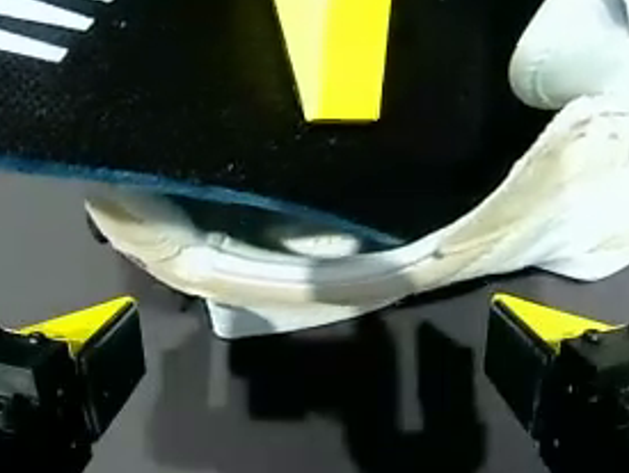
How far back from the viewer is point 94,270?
0.212 metres

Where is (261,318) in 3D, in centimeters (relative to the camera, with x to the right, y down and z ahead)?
(-2.1, 3.3, 19.2)

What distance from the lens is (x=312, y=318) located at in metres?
0.185

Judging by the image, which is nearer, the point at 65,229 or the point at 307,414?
the point at 307,414

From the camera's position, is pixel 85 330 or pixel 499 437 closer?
pixel 85 330

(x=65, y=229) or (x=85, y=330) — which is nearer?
(x=85, y=330)

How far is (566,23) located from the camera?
7.0 cm

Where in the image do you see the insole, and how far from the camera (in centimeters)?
[5, 7], 5.0 centimeters

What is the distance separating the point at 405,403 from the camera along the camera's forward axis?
18.8 cm

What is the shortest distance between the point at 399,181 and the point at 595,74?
0.048 metres

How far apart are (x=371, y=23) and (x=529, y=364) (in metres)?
0.077

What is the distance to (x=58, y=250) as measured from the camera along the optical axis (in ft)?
0.706

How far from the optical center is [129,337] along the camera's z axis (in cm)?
11.1

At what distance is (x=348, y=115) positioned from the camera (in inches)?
3.59

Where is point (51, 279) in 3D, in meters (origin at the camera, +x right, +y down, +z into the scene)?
(-0.127, 0.027, 0.213)

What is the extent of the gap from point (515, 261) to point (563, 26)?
0.077m

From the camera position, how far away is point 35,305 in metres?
0.211

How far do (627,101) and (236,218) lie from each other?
0.096 meters
